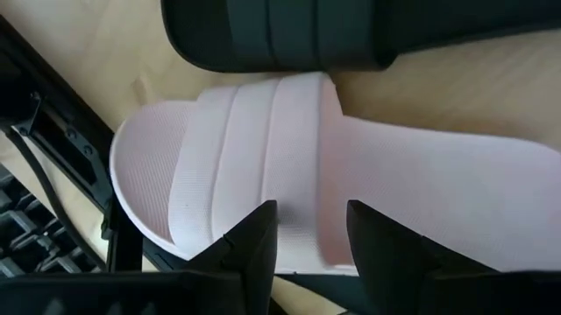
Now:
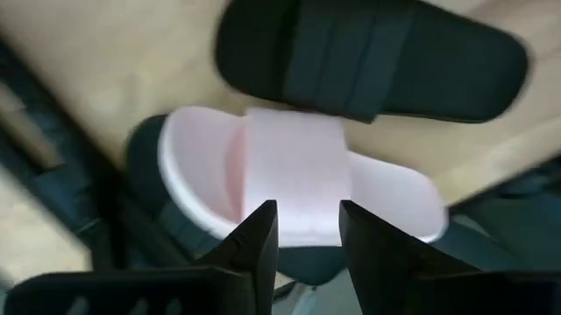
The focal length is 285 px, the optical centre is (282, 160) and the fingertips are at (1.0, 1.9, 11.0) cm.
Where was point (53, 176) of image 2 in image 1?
[96, 186]
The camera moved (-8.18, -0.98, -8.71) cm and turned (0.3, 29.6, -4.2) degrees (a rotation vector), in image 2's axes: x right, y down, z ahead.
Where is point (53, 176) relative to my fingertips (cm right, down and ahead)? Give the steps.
Match in image 1: (96, 186)
Lens distortion: small
Without the rotation = (96, 186) rotated by (-0.3, -29.6, 4.2) degrees = (-275, 176)
Shift in x = -275 − 53 = -328 px
Pixels from centre = -275 − 282 = -557 px
Depth = (focal length × move right − pixels from centre × move ahead) / shift = (285 × (-8.18) − (-557) × (-8.71)) / (-328) = (-2331.3 − 4851.47) / (-328) = -7182.77 / (-328) = 21.9 cm
Right of the camera ≈ -17.9 cm
Down from the camera ≈ 1.2 cm
Offset = (right, down, depth) − fingertips = (-17.9, 1.2, 21.9) − (1.0, 1.9, 11.0) = (-18.9, -0.7, 10.9) cm
Is that point where the fingertips would close? no
